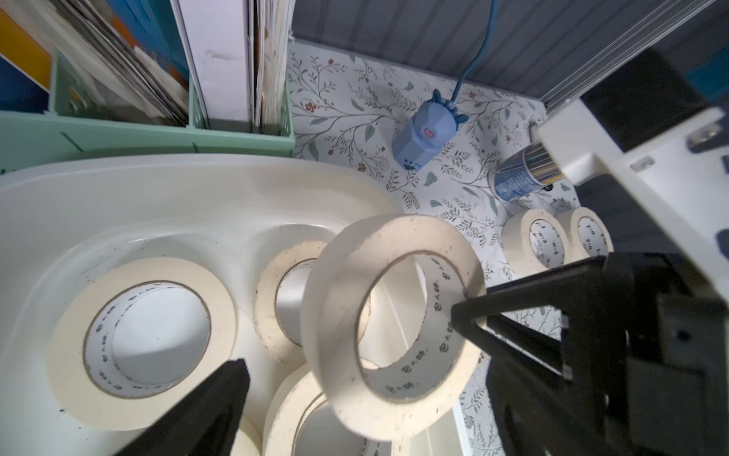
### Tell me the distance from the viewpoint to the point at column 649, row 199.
The depth is 10.2 centimetres.

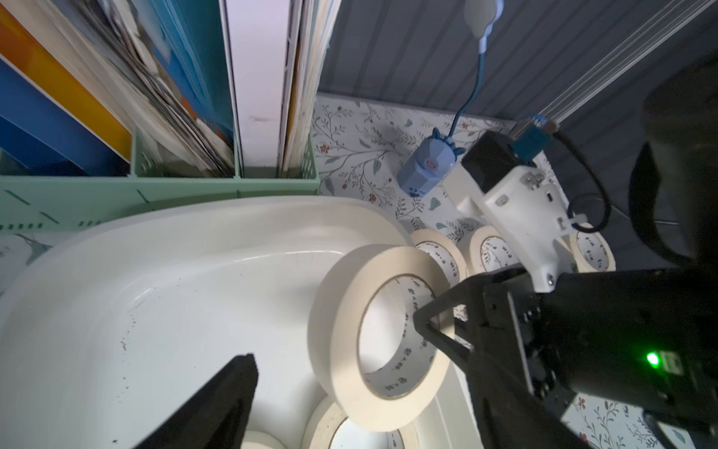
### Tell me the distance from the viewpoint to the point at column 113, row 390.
The depth is 22.2 centimetres.

